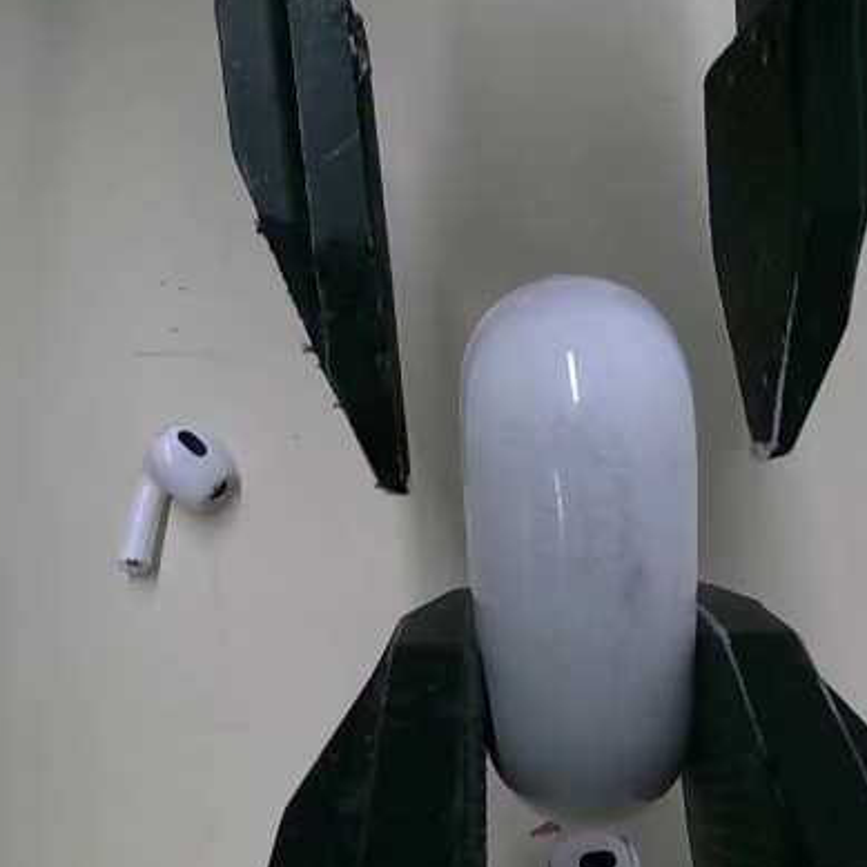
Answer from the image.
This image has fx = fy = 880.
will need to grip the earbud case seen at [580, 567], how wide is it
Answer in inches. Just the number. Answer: 0.8
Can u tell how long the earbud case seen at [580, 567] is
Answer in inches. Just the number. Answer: 2.0
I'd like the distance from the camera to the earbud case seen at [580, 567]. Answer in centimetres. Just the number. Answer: 7.5
